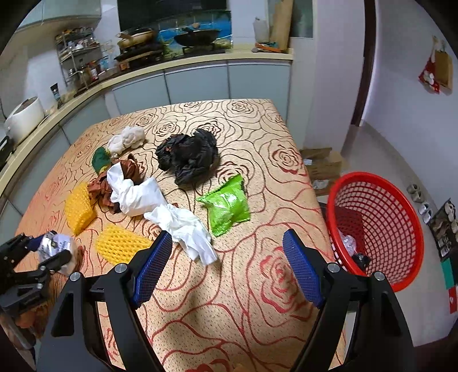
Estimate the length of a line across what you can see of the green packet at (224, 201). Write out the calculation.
True span ≈ 4.4 cm
Opposite edges: (218, 188), (235, 223)
Span in pixels = √((235 − 218)² + (223 − 188)²) = 39 px
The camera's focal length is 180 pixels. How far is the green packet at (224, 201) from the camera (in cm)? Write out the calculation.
Distance = focal length × true span ÷ span in pixels = 180 × 4.4 ÷ 39 = 20.3 cm
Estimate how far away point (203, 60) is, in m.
0.784
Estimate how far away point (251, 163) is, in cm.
26.3
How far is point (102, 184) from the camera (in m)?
0.191
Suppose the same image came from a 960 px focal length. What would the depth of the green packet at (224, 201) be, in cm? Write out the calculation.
Distance = focal length × true span ÷ span in pixels = 960 × 4.4 ÷ 39 = 108.3 cm
